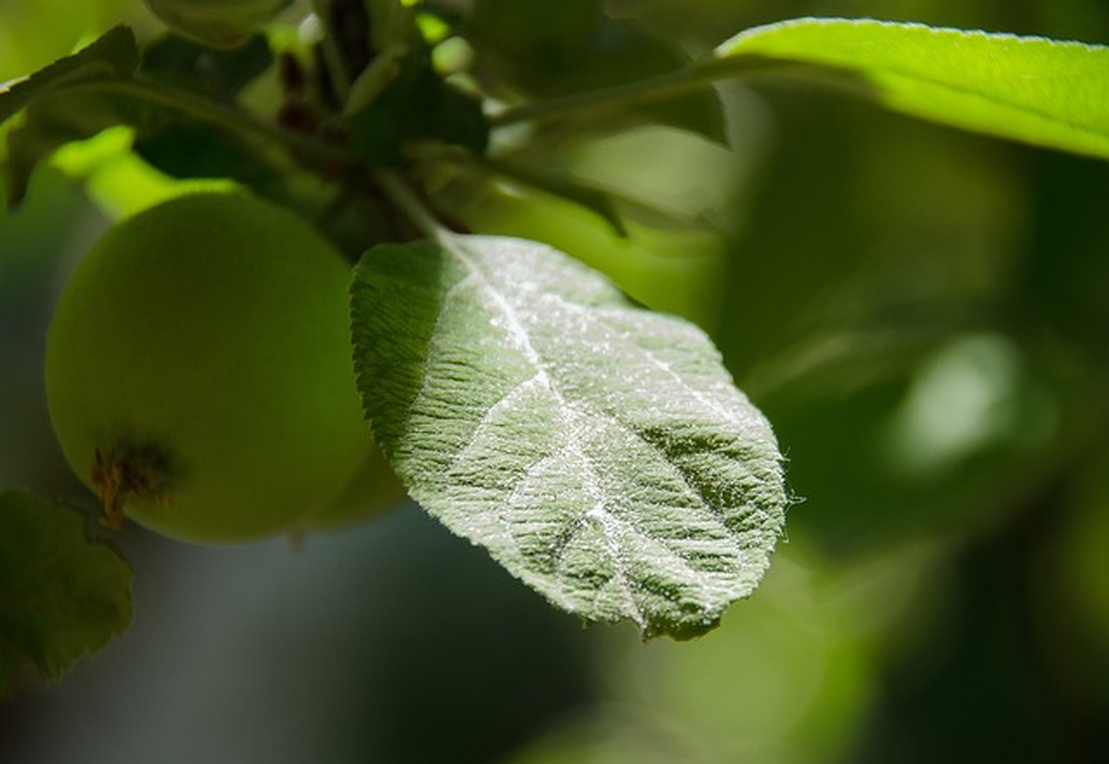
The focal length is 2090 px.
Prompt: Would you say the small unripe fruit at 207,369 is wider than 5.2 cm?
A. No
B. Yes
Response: A.

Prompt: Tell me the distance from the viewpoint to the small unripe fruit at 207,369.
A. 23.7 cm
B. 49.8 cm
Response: A.

